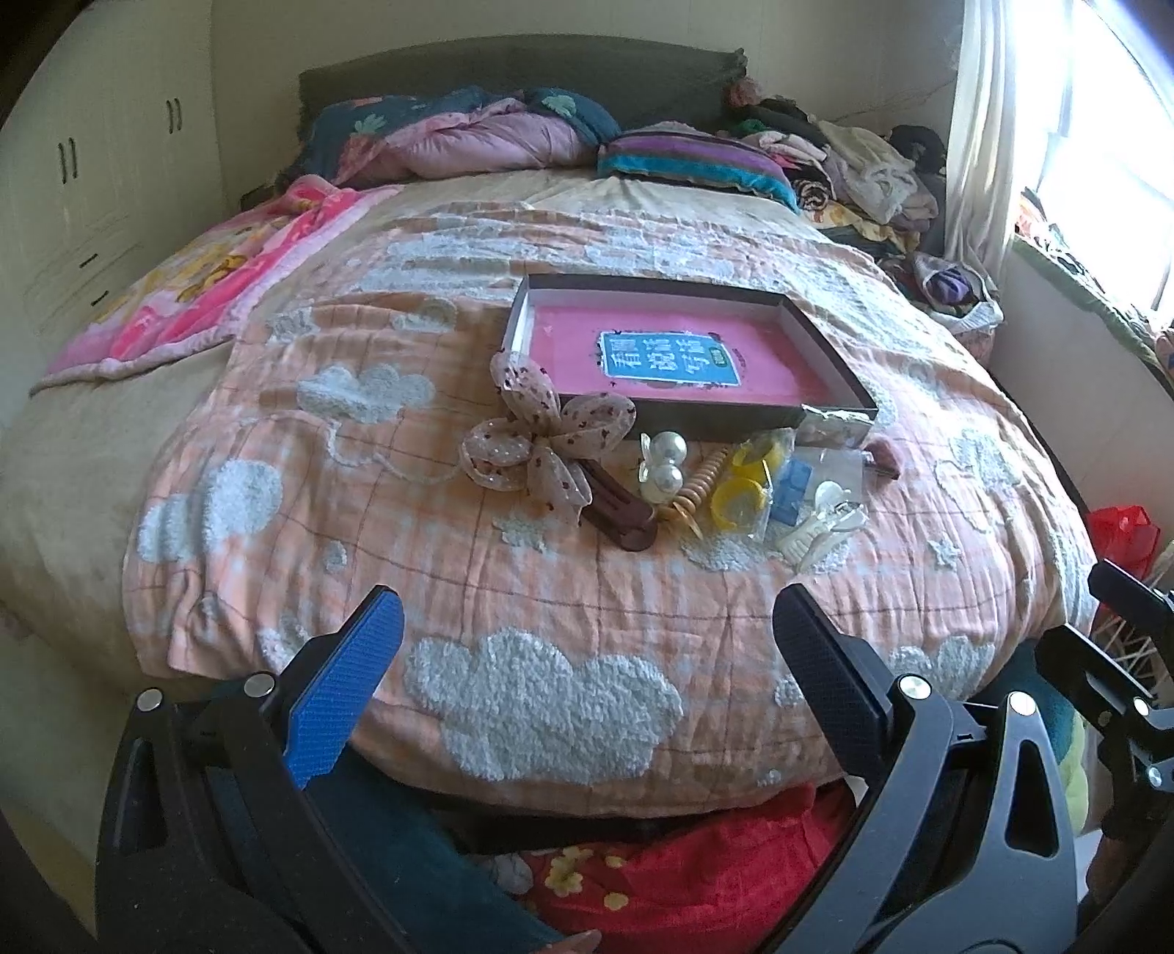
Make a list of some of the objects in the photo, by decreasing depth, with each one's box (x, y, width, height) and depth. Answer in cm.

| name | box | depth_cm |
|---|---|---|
| pink blanket | [334, 98, 262, 90] | 108.4 |
| striped pillow | [598, 129, 201, 83] | 105.6 |
| yellow tape roll | [729, 435, 55, 52] | 27.9 |
| clear plastic bag | [770, 446, 96, 80] | 27.7 |
| yellow tape roll | [710, 476, 59, 55] | 27.4 |
| clear plastic bag | [710, 429, 85, 113] | 27.3 |
| polka dot ribbon bow | [460, 352, 175, 171] | 27.1 |
| brown hair clip | [578, 460, 79, 92] | 26.8 |
| pink blanket | [123, 173, 972, 642] | 22.3 |

